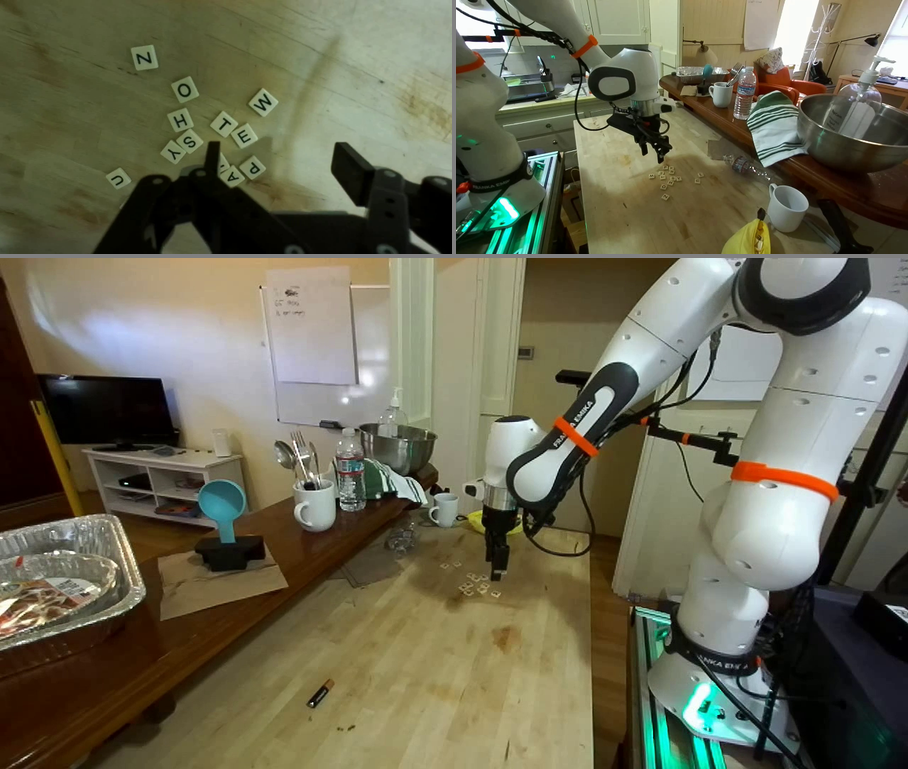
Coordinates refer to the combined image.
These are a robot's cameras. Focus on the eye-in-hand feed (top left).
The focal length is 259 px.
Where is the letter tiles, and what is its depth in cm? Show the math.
Location: (223, 124)
Edge pixels: (216, 117), (232, 131)
Apparent span = √((232 - 216)² + (131 - 117)²) = 21 px
True span ≈ 1.9 cm
Distance from the camera = focal length × true span / apparent span = 259 × 1.9 / 21 = 23.4 cm
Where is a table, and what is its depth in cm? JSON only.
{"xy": [88, 106], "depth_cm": 23.7}
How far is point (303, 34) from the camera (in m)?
0.203
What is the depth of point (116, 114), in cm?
23.9
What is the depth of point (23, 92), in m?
0.237
